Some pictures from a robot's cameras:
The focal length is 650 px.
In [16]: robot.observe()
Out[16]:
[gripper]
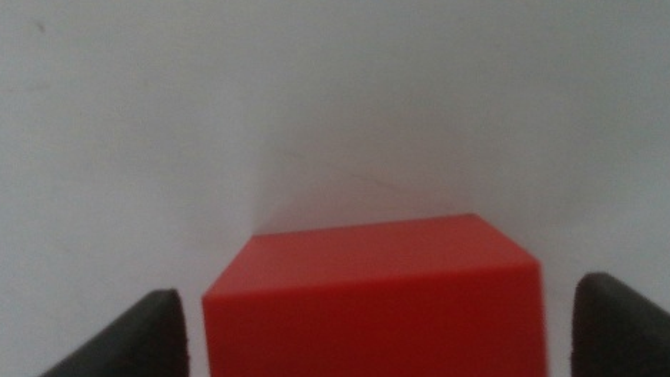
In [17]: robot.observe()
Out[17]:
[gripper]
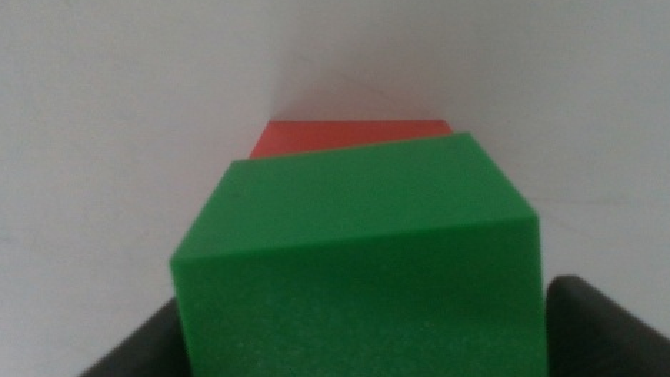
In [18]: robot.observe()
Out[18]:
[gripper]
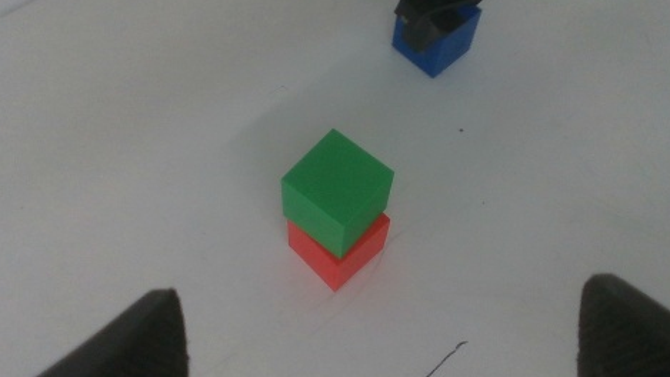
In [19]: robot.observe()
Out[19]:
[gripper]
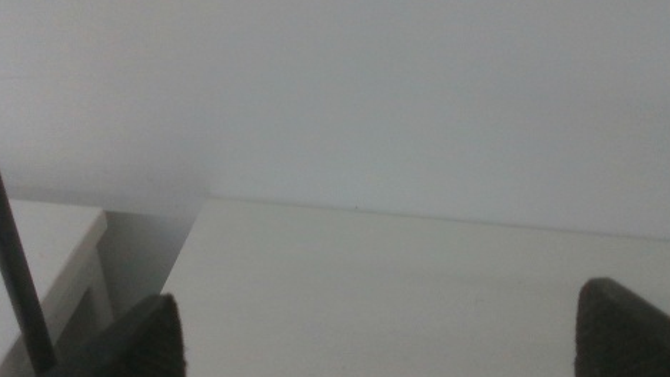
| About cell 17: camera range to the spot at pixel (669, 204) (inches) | 7 |
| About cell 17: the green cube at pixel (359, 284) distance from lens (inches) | 4 |
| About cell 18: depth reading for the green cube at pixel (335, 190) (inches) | 15 |
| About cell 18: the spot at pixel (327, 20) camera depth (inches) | 24 |
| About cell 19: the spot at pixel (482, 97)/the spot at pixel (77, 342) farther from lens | spot at pixel (77, 342) |
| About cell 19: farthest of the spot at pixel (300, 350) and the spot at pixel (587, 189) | spot at pixel (587, 189) |
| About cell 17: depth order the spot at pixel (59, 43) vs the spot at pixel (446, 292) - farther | spot at pixel (59, 43) |
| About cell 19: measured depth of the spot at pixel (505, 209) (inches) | 27 |
